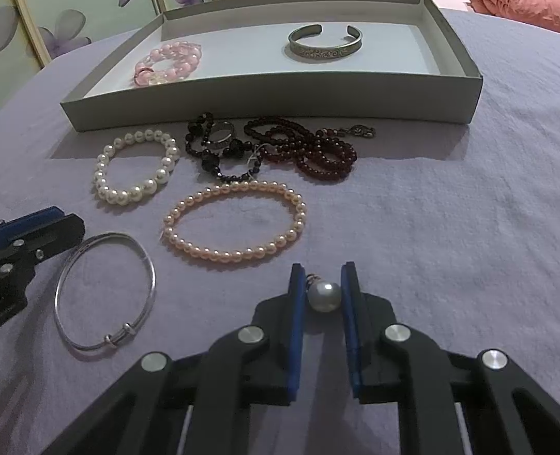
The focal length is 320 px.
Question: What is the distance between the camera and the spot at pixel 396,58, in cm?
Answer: 22.3 cm, roughly.

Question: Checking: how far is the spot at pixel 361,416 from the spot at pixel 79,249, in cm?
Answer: Around 16.9 cm.

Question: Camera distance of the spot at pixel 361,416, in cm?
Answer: Roughly 9.7 cm.

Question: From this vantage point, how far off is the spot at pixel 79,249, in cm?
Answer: I'd say 16.2 cm.

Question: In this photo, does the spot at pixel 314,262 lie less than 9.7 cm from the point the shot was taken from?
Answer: Nope.

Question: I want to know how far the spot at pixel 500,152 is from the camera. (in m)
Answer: Maybe 0.151 m.

